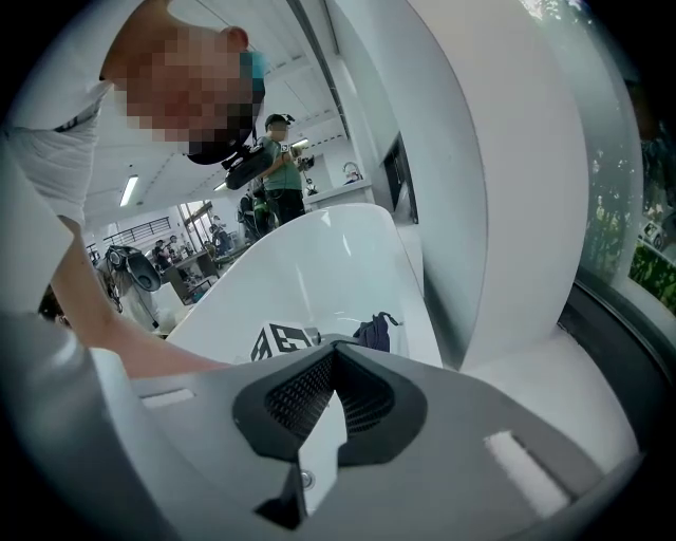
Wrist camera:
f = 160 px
Input: Which is closer to where the photo was taken from, the tub near x=317, y=265 or the spot at x=353, y=122? Tell me briefly.
Output: Closer: the tub near x=317, y=265
Input: The spot at x=239, y=339 or the cloth near x=376, y=331: which one is nearer the camera? Tell me briefly.
Output: Going with the cloth near x=376, y=331.
Input: The spot at x=318, y=258 or the spot at x=375, y=189: which one is farther away from the camera? Tell me briefly.
Output: My answer is the spot at x=375, y=189.
Input: Depth of the spot at x=251, y=279 from the viewer? Tell me briefly.
Output: That's 26.2 inches.
Input: What's the distance from my viewpoint to the spot at x=430, y=144? Tell me briefly.
Output: About 6.0 inches.
Input: How far does the camera sit from the spot at x=431, y=247? Tell me briefly.
Output: The spot at x=431, y=247 sits about 10.4 inches away.
Input: Could you work out the distance between the cloth near x=376, y=331 and the tub near x=317, y=265? Tell me briefly.
Output: About 24.5 inches.
